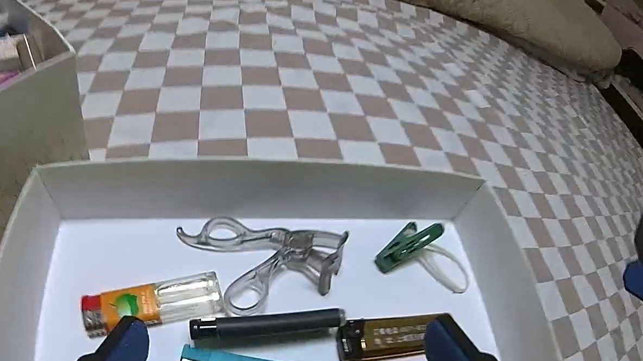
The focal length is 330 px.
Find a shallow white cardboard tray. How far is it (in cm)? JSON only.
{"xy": [260, 189], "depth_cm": 20.2}
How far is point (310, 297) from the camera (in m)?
0.196
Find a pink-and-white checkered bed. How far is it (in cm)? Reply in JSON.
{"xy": [341, 70], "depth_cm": 35.6}
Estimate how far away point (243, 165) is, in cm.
18.7
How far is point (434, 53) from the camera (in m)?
0.465
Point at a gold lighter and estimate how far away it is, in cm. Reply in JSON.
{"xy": [390, 338], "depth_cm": 17.5}
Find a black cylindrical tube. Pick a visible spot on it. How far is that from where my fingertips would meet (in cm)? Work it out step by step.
Where the fingertips would meet: pixel (283, 310), depth ≈ 13.1 cm
Black cylindrical tube: pixel (265, 323), depth ≈ 16.8 cm
Forward = object depth - fingertip depth = 16.8 - 13.1 = 3.7 cm
Right of the fingertips ≈ -0.9 cm
Down from the fingertips ≈ 1.7 cm
Distance = sqrt(forward^2 + right^2 + down^2) = sqrt(3.7^2 + (-0.9)^2 + 1.7^2) = 4.2 cm
